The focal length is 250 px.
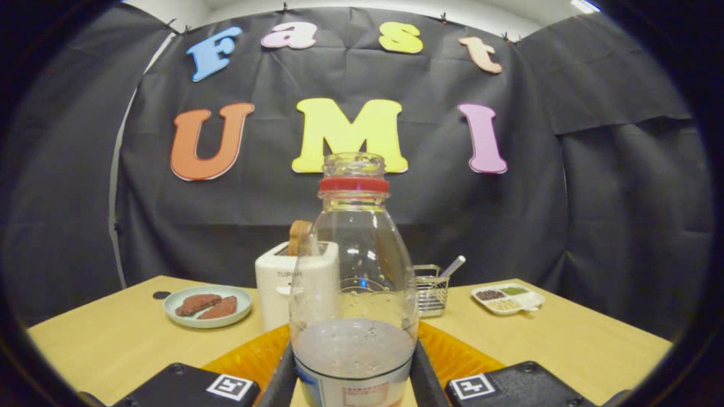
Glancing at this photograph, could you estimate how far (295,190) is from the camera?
0.69 m

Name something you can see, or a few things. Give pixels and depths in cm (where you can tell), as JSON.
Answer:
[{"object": "bottle", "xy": [351, 322], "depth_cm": 8.5}, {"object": "light wooden table", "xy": [113, 338]}, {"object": "orange coaster", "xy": [460, 356], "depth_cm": 8.4}]

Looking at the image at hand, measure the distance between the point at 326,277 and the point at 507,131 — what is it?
3.109ft

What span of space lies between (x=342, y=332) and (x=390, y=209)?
0.62 metres

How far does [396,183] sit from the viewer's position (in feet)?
2.33

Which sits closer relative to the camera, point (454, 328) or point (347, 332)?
point (347, 332)

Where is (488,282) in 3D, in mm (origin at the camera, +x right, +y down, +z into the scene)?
(428, 292, 714)

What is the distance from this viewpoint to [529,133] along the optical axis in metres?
0.79

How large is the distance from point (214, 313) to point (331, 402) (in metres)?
0.42

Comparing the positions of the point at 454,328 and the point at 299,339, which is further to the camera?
the point at 454,328

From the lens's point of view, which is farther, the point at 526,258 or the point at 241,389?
the point at 526,258

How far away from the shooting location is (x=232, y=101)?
0.71 metres

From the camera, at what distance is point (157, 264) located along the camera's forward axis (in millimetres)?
629

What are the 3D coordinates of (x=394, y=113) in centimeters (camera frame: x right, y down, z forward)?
(10.6, -33.3, 74.3)

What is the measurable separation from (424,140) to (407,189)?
194mm

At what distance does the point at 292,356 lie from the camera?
3.64 inches

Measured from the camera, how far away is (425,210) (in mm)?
709

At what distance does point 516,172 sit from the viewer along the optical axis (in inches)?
29.86
